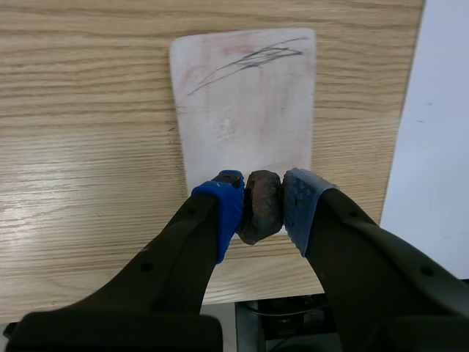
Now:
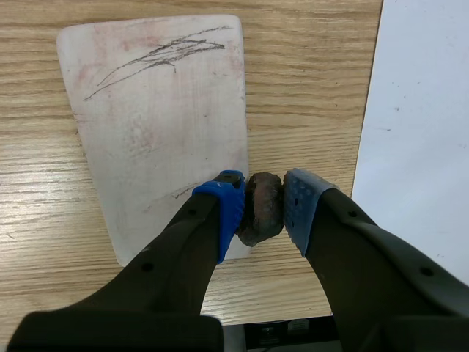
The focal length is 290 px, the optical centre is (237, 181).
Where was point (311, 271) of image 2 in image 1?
hidden
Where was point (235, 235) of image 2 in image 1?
on the gripper
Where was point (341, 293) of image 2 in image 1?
on the gripper
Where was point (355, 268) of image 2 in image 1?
on the gripper
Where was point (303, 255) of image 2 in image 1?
on the gripper
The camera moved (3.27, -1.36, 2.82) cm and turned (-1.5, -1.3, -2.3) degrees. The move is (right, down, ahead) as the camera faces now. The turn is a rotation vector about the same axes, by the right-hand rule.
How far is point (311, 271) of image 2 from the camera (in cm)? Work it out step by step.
Match in image 1: hidden, so can't triangulate
Estimated depth ≈ 15.0 cm
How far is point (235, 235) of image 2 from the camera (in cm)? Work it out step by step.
Match in image 1: it moves with the camera, so can't triangulate
Estimated depth ≈ 13.6 cm
